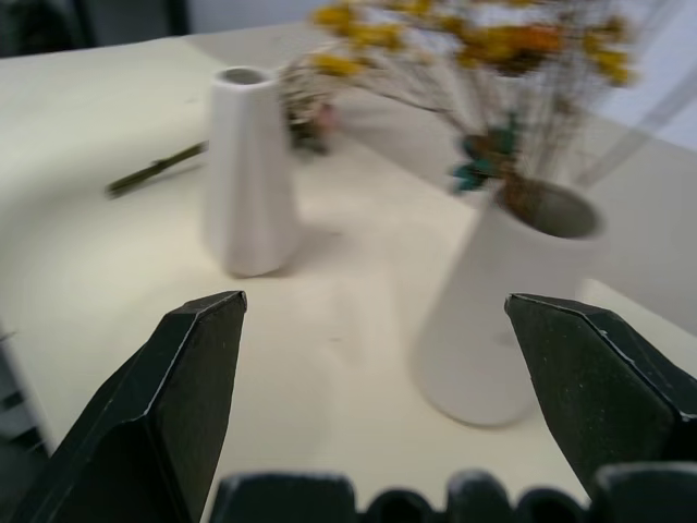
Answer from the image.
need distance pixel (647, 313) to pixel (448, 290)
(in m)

0.253 m

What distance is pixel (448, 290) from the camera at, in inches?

9.5 in

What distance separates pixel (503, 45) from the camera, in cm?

15.7 cm

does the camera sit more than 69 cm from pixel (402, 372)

no

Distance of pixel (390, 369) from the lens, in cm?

29.6 cm

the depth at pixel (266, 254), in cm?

33.4 cm

